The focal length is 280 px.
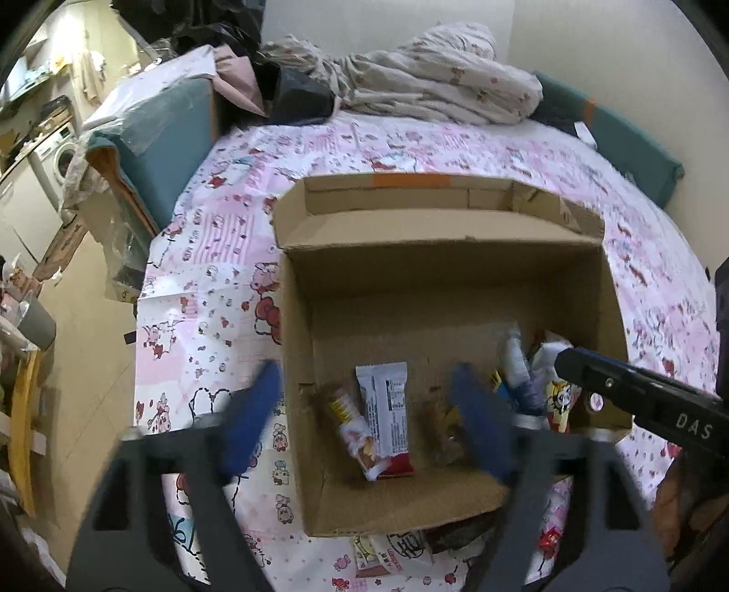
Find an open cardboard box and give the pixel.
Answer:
(438, 227)

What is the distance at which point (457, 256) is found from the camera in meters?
0.199

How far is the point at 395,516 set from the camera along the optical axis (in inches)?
5.36

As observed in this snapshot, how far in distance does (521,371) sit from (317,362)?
183 mm

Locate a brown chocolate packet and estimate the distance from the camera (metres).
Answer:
(345,424), 0.202 metres

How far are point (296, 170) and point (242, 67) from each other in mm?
522

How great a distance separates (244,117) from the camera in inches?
26.72

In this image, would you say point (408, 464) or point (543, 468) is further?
point (408, 464)

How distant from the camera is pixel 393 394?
228 millimetres

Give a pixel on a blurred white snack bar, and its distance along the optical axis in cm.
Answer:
[514, 364], 22.1 cm

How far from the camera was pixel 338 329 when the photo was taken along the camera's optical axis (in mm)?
254

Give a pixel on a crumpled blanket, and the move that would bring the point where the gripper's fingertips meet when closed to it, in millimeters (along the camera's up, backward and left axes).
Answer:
(433, 86), offset (681, -563, -210)

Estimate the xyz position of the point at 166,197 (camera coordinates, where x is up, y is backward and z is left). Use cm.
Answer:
(15.8, -36.5, 33.5)

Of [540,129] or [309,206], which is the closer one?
[309,206]

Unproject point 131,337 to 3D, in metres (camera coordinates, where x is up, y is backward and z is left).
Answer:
(-0.105, -0.470, 0.539)

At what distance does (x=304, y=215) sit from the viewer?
0.292 m

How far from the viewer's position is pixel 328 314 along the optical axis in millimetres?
257

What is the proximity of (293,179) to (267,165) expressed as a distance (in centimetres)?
7.1

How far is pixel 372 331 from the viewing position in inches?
10.09

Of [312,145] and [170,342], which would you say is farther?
[312,145]

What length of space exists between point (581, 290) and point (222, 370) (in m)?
0.382
